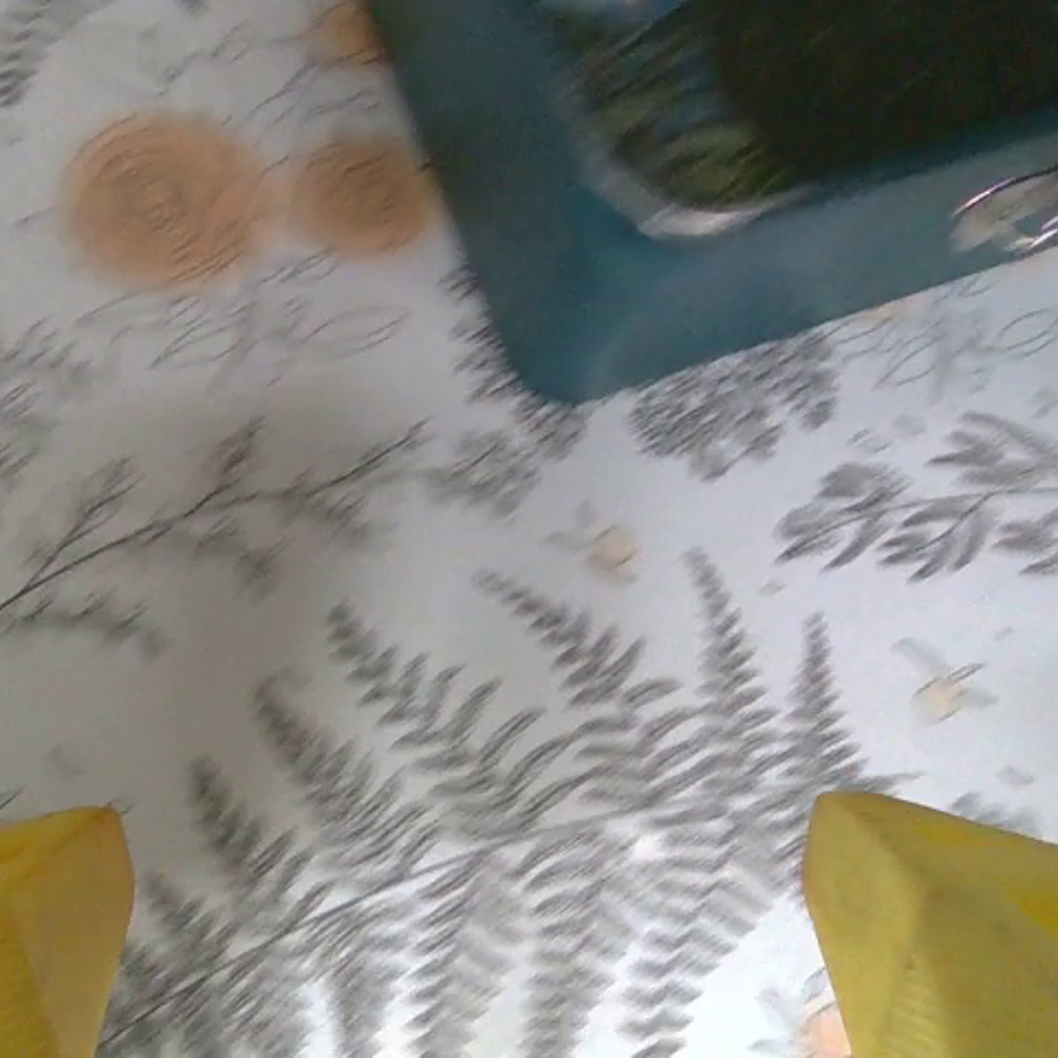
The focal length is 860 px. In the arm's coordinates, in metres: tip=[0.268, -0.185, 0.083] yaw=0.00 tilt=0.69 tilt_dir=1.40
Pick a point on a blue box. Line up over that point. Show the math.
Blue box: pixel (602, 307)
Spot straight below the gripper: (414, 799)
Gap right in the picture ≈ 0.025 m
Gap up in the picture ≈ 0.074 m
Picture right, in the arm's axes = (cos(yaw), sin(yaw)) = (cos(0.00), sin(0.00)) = (1.000, 0.000)
Picture up, in the arm's axes = (-sin(yaw), cos(yaw)) = (0.000, 1.000)
Move = gap right × picture right + gap up × picture up = 0.025 × (1.000, 0.000) + 0.074 × (0.000, 1.000) = (0.025, 0.074) m
New position = tip + move = (0.268, -0.185) + (0.025, 0.074) = (0.293, -0.111) m
Length of the move = √(0.025² + 0.074²) = 0.078 m
Lined up before the move (within 0.02 m)? 0.078 ≥ 0.02, so no
